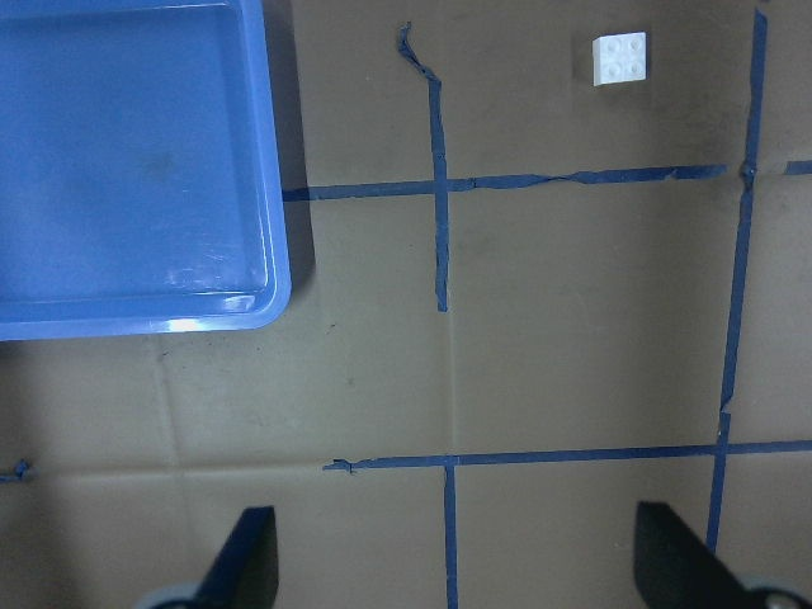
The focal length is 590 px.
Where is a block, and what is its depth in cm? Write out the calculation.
Pixel: (618, 53)
Endpoints: (594, 59), (645, 57)
Size in pixels = √((645 − 594)² + (59 − 57)²) = 51 px
Physical size ≈ 3.5 cm
Depth = focal length × physical size ÷ size in pixels = 590 × 3.5 ÷ 51 = 40.5 cm
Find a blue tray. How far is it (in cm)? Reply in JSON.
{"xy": [142, 221], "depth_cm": 46.7}
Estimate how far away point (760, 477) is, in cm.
52.1
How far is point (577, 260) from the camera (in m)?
0.472
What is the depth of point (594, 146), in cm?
44.8
